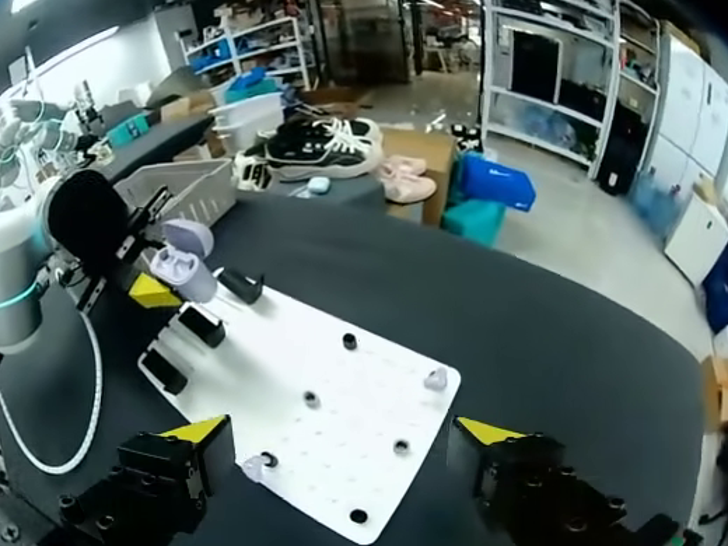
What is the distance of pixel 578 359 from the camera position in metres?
0.233

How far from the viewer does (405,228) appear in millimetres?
376

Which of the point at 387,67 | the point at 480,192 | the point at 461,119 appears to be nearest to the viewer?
the point at 480,192

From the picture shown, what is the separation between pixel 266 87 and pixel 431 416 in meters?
2.801

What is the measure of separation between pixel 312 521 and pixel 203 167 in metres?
0.529

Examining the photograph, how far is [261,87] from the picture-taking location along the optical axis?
213.5 cm

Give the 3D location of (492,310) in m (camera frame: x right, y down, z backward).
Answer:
(0.132, 0.035, -0.281)

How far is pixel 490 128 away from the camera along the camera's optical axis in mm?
2490

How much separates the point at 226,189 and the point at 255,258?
0.541 feet

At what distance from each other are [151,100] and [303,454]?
4508 millimetres

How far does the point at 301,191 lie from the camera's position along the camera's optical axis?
70.5cm

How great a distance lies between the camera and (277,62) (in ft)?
9.404

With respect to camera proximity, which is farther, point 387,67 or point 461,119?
point 387,67

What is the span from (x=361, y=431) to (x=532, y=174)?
2.556 metres

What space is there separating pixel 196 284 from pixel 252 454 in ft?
0.455

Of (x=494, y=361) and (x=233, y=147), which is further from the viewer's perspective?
(x=233, y=147)

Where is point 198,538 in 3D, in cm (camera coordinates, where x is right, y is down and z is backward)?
(-13.3, 21.1, -13.6)

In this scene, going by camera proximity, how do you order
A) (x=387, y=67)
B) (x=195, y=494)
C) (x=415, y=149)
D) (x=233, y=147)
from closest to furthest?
(x=195, y=494) < (x=415, y=149) < (x=233, y=147) < (x=387, y=67)

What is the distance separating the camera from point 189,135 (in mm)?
1130

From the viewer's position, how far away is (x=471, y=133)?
1.389 m

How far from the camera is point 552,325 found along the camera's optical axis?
26.3cm

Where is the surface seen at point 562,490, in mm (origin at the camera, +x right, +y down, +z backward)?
(49, 49, -44)

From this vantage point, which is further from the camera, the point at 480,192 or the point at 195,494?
the point at 480,192
